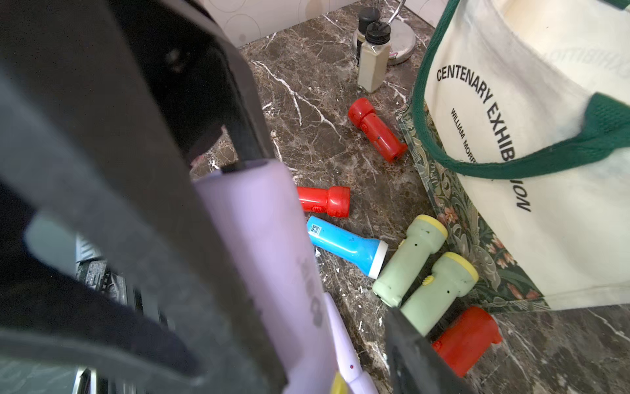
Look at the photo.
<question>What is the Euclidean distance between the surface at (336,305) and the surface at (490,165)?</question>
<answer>23.1 centimetres</answer>
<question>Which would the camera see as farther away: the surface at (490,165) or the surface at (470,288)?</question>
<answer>the surface at (470,288)</answer>
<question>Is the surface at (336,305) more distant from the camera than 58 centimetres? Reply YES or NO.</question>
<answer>NO</answer>
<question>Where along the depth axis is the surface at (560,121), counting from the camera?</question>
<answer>13.9 centimetres</answer>
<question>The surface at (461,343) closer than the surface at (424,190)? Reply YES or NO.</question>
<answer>YES</answer>
